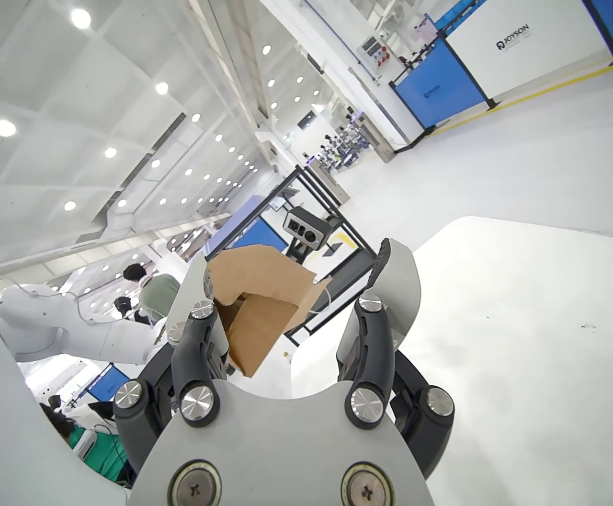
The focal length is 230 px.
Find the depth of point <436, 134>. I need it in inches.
144.7 inches
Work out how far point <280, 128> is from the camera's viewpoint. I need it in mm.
5728 millimetres
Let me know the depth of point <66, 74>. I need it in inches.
93.1 inches
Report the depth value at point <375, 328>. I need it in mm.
78 millimetres
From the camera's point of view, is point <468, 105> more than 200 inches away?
no
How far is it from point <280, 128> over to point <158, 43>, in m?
3.185 metres
